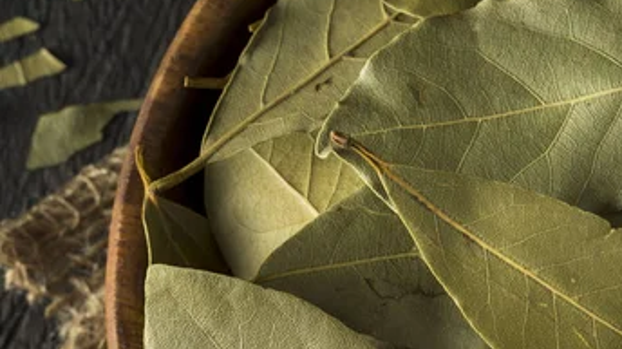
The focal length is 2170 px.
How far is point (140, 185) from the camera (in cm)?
24.9
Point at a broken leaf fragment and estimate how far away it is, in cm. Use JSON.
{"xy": [73, 131], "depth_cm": 30.5}
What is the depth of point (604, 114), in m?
0.235
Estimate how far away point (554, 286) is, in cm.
23.0
